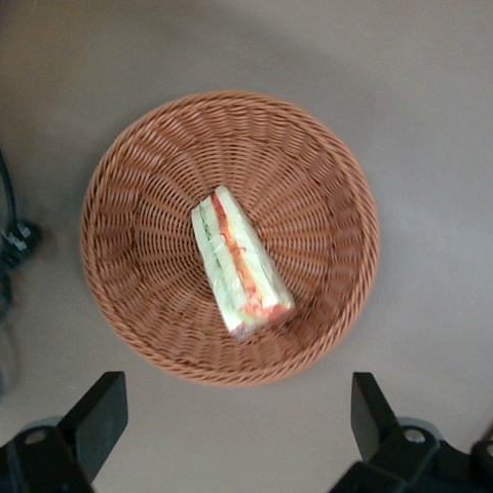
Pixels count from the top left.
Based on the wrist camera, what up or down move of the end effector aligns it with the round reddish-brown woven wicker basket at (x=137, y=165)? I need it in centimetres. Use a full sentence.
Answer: In the gripper's frame, the round reddish-brown woven wicker basket at (x=137, y=165) sits relative to its pointing line, up or down, at 9.8 cm up.
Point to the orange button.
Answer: I can't spot any orange button.
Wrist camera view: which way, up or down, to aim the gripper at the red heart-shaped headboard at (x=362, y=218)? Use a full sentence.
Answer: This image doesn't seem to have a red heart-shaped headboard in it.
